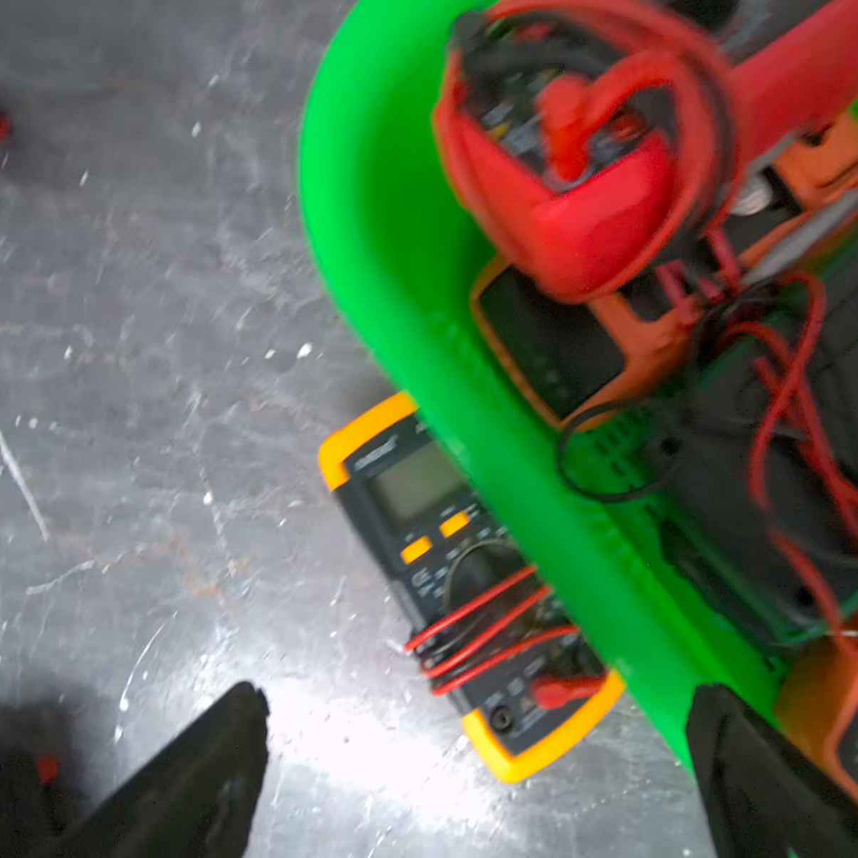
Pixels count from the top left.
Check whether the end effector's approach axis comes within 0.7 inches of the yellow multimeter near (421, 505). No.
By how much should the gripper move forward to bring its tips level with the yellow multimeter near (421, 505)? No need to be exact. 9 centimeters.
